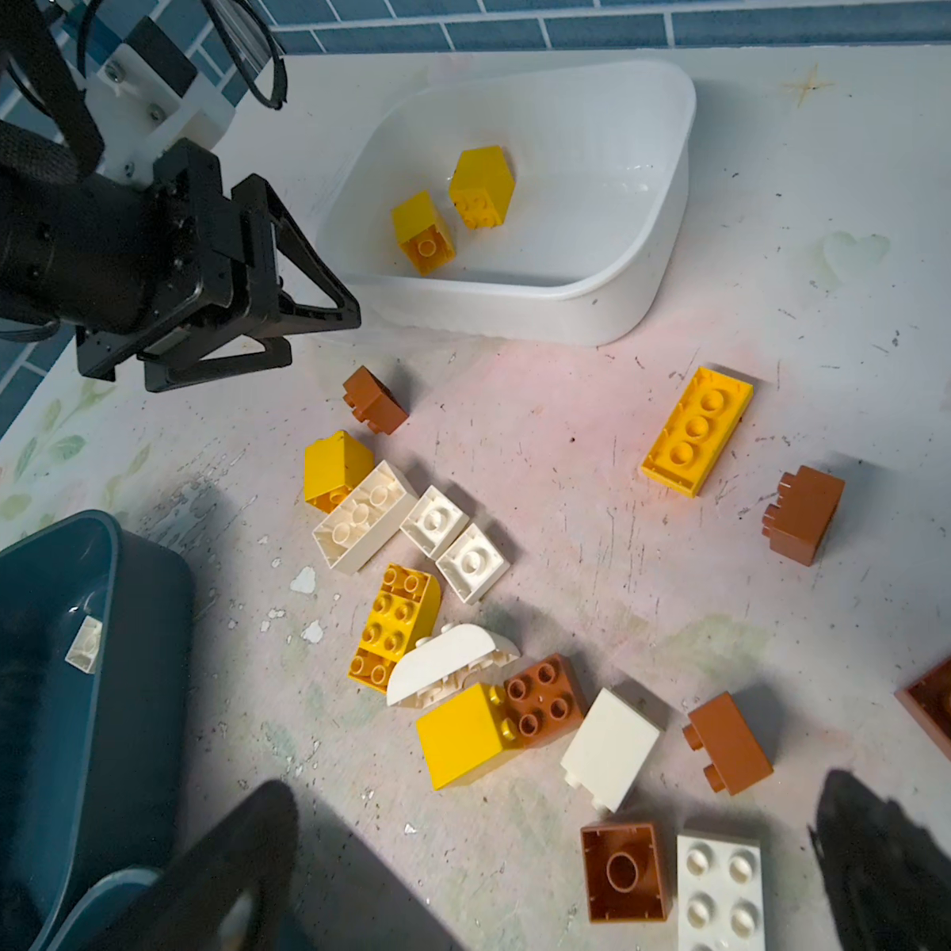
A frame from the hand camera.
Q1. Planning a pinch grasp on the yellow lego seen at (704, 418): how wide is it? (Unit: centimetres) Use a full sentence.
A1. To fit around the yellow lego seen at (704, 418), the fingers should spread 3.3 centimeters.

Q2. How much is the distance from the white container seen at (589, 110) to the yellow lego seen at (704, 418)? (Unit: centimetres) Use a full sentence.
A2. The distance separating the white container seen at (589, 110) and the yellow lego seen at (704, 418) is roughly 22.0 centimeters.

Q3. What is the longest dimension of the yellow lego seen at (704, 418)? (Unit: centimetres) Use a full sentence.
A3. The span of the yellow lego seen at (704, 418) along its longest direction is 6.7 centimeters.

